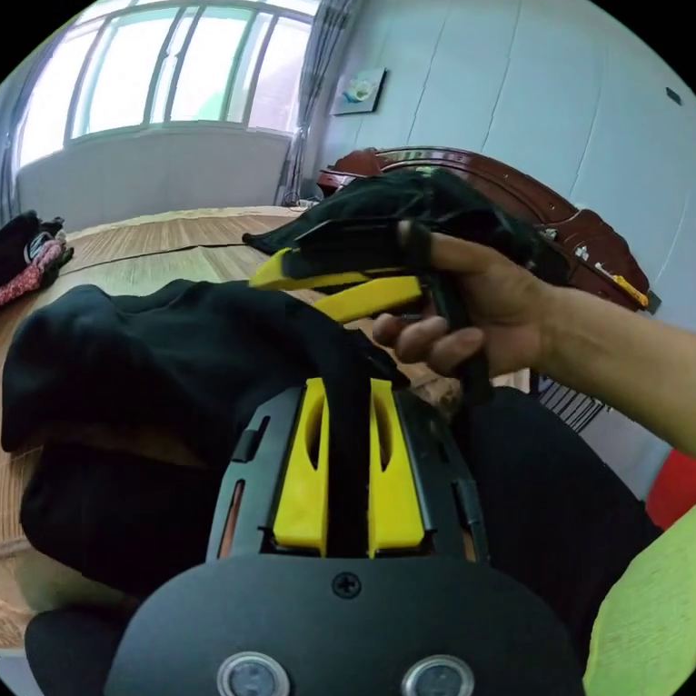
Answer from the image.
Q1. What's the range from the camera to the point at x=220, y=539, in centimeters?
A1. 5.2 centimeters

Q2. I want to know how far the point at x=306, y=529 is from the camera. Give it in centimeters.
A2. 5.6 centimeters

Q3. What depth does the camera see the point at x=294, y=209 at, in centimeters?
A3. 160.9 centimeters

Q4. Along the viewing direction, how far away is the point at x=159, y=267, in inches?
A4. 19.9 inches

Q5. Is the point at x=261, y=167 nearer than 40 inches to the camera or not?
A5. no

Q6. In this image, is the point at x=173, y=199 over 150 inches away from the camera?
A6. no

